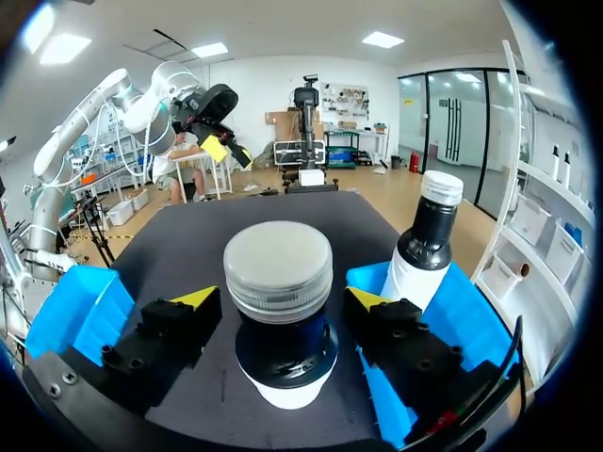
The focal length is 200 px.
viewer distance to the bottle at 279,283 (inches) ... 2.1
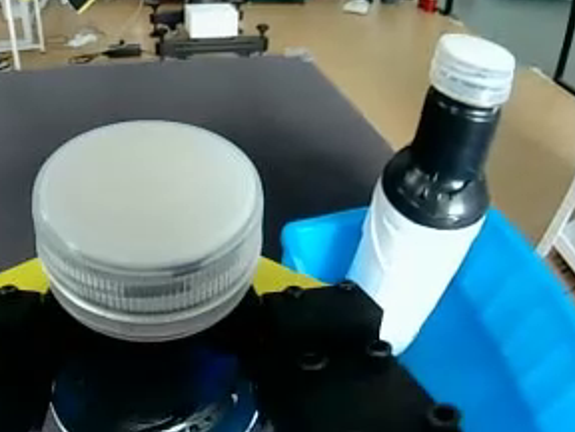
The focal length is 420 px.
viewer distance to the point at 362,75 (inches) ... 97.8
